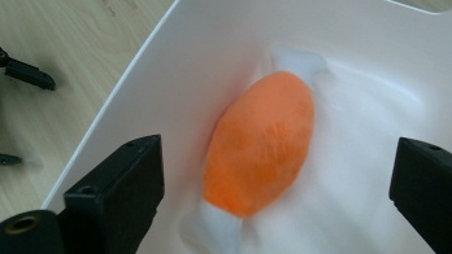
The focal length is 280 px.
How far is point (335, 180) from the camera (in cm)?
25.0
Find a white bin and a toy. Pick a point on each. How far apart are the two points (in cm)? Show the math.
White bin: at (424, 83), depth ≈ 26.0 cm
Toy: at (257, 150), depth ≈ 20.2 cm
Difference across the image ≈ 16.6 cm
Depth difference = 26.0 - 20.2 = 5.8 cm
Total distance = sqrt(difference across the image^2 + depth difference^2) = sqrt(16.6^2 + 5.8^2) = 17.6 cm
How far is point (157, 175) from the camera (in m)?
0.09
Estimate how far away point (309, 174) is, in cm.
25.3
